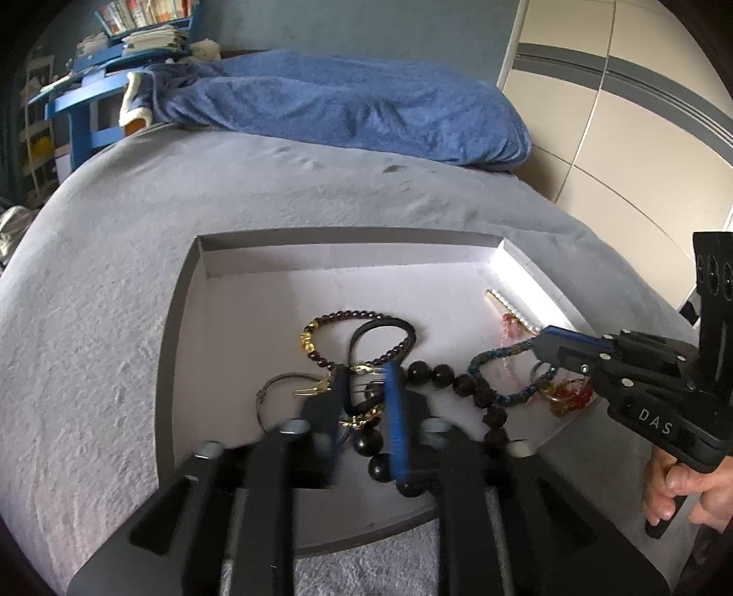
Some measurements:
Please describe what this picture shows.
The picture shows a shallow box of bracelets and other jewellery resting on a grey-covered bed, with a black gripper in the foreground, a second hand-held gripper at the right, and a blue blanket behind.

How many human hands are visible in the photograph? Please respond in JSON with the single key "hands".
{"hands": 1}

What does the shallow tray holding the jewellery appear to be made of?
The shallow tray appears to be made of cardboard.

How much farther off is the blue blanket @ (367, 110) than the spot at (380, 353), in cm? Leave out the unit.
53

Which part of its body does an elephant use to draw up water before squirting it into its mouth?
An elephant uses its trunk to draw up water.

